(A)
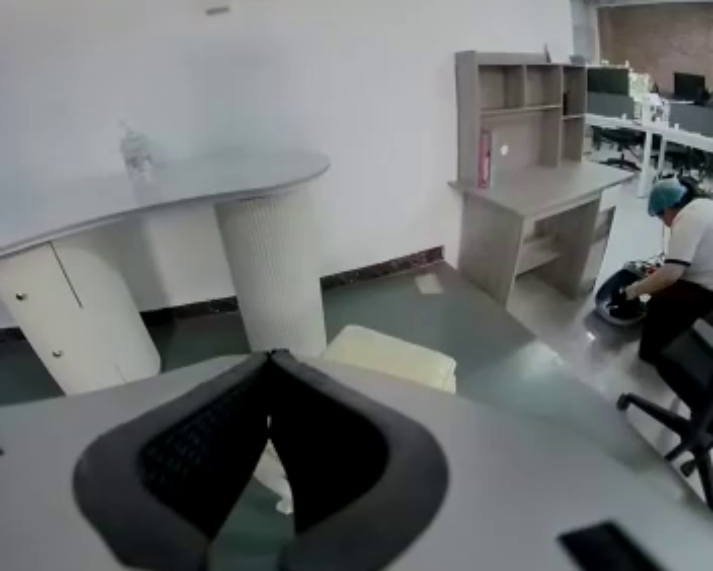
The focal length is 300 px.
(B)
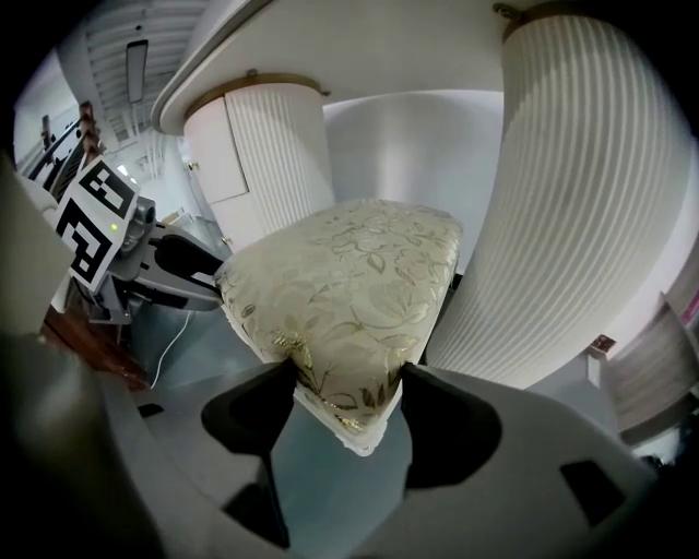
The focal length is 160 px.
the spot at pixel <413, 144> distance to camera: 443 mm
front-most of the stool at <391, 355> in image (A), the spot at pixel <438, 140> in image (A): the stool at <391, 355> in image (A)
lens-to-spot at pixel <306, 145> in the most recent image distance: 320 mm
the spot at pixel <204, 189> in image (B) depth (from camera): 311 mm
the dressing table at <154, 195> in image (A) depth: 600 mm
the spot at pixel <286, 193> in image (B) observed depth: 358 mm
